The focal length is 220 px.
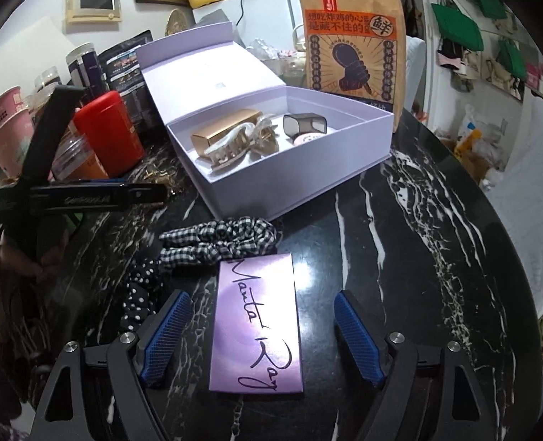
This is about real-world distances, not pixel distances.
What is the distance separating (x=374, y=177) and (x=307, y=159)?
93 millimetres

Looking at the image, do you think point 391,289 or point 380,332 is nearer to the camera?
point 380,332

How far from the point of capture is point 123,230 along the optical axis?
0.701 ft

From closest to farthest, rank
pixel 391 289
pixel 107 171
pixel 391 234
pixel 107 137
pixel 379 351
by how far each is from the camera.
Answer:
pixel 379 351, pixel 391 289, pixel 391 234, pixel 107 137, pixel 107 171

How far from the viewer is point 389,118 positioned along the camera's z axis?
20.2 centimetres

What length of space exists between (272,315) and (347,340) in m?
0.04

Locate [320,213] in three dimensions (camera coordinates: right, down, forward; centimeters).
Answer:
(4.3, -0.6, 18.8)

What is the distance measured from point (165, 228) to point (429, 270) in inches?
9.45

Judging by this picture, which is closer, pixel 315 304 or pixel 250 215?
pixel 315 304

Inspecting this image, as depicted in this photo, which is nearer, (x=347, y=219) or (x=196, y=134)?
(x=347, y=219)

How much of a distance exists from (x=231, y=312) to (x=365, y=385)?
0.09 meters

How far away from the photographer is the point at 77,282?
0.17 m

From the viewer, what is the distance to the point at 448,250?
13.9cm

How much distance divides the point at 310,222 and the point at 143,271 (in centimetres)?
13.9

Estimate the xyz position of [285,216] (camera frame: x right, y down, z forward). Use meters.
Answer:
(0.012, -0.003, 0.191)

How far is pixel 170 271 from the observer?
0.542 feet

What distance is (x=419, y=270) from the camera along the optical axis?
13.4 centimetres

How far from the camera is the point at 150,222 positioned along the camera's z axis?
0.703ft

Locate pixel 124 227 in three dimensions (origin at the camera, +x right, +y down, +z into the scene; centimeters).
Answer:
(-17.3, 0.7, 21.8)

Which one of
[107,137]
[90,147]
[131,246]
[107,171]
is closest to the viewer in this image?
[131,246]

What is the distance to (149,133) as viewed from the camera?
15.73 inches

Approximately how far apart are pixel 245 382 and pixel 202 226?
0.11 m

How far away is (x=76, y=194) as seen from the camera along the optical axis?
0.10m
